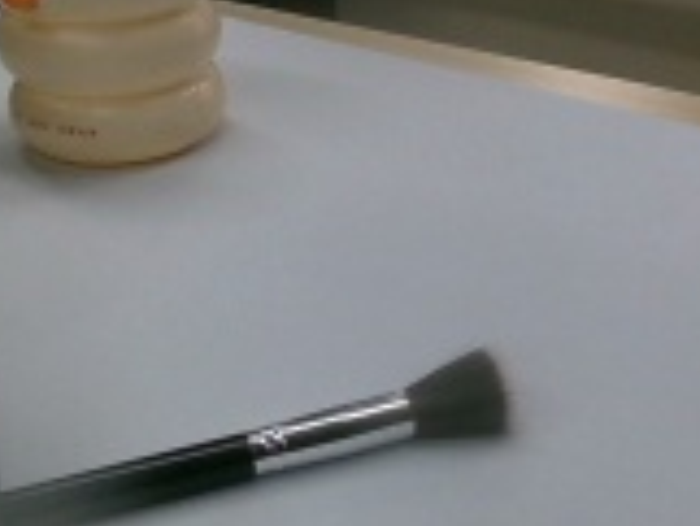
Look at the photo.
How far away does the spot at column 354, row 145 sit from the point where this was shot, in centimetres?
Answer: Close to 45 cm.
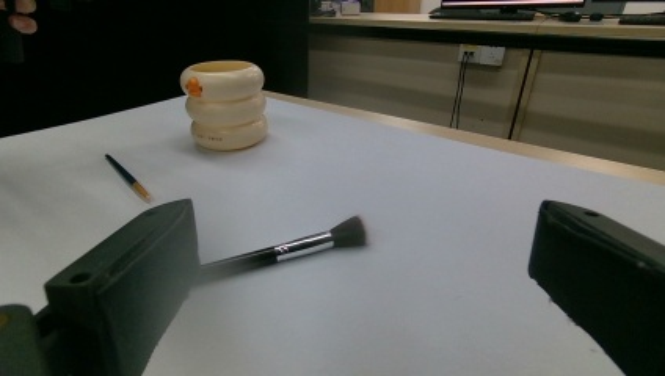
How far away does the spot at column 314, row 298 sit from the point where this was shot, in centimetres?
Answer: Close to 23 cm.
